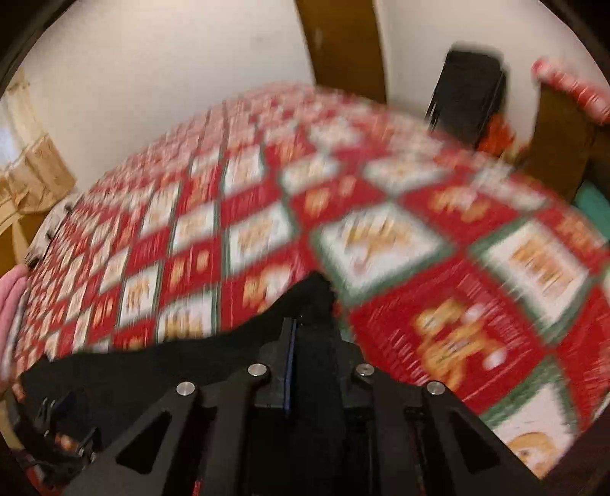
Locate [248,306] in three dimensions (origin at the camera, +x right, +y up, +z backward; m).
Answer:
(-0.051, -0.039, -0.199)

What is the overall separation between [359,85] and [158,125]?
204.3 cm

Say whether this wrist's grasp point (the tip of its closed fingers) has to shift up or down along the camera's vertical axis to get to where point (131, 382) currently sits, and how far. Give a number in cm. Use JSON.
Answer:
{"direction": "down", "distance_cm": 8.3}

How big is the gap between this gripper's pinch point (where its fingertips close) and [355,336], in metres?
0.031

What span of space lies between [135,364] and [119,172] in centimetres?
122.8

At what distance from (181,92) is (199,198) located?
6.351ft

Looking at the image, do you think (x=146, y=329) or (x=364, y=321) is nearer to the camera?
(x=364, y=321)

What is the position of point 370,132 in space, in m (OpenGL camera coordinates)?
(0.127, 0.264, -0.413)

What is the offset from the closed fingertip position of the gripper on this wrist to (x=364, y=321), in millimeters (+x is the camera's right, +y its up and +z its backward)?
(35, -1, -13)

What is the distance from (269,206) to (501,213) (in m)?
0.281

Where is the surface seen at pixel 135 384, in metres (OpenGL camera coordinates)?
(-0.168, -0.119, -0.160)

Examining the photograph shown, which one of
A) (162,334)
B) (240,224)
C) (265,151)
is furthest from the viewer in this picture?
(265,151)

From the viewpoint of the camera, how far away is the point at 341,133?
0.429 m

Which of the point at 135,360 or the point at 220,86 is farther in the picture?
the point at 220,86

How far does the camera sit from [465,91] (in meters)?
1.057

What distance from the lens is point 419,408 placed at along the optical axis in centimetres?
6.0

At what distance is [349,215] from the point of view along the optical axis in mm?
229

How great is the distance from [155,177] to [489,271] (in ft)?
2.507

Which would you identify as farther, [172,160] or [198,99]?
[198,99]

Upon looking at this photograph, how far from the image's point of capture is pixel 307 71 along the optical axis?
1739 millimetres

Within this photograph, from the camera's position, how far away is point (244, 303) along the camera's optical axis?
20.3 centimetres

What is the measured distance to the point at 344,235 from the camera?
21.1 centimetres

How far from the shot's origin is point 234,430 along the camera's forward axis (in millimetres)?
49

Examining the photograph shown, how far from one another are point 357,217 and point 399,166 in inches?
5.19

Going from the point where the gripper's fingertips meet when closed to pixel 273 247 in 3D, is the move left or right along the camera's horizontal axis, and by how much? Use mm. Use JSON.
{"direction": "left", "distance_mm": 36}

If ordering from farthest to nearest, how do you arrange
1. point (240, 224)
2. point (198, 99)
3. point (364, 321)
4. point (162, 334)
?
point (198, 99)
point (240, 224)
point (162, 334)
point (364, 321)

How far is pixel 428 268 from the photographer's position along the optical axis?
15.3 centimetres
